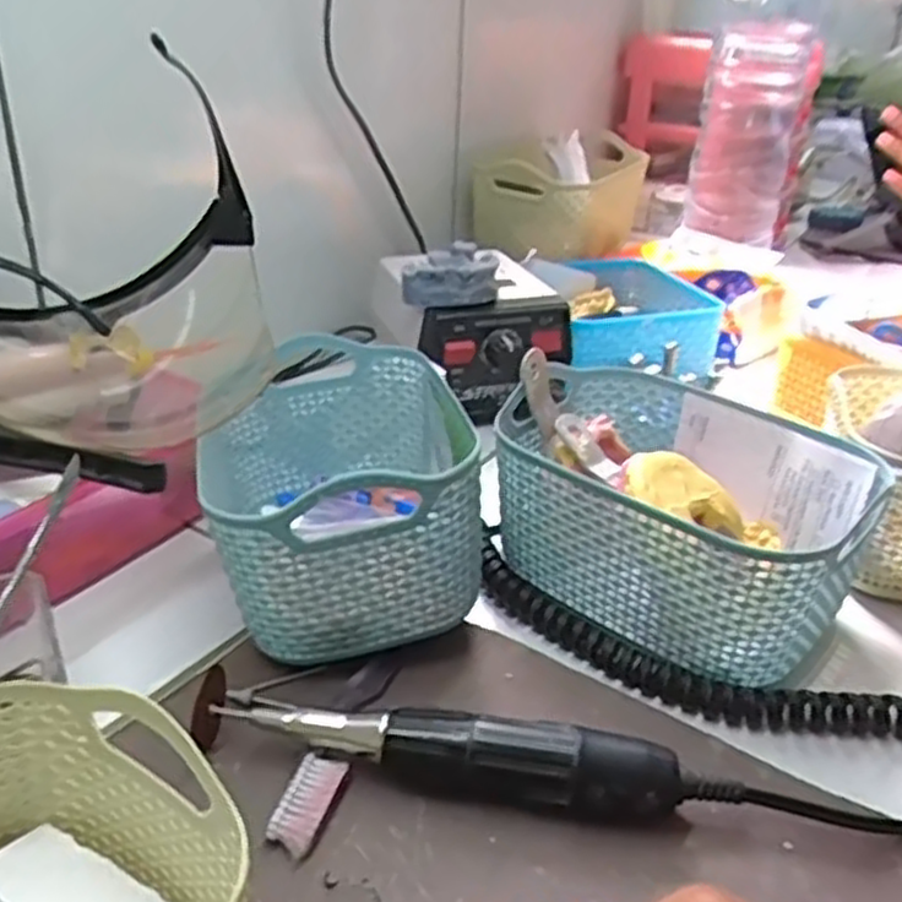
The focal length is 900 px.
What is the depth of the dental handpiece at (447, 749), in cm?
33.4
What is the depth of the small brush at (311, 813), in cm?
32.0
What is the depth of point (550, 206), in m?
0.770
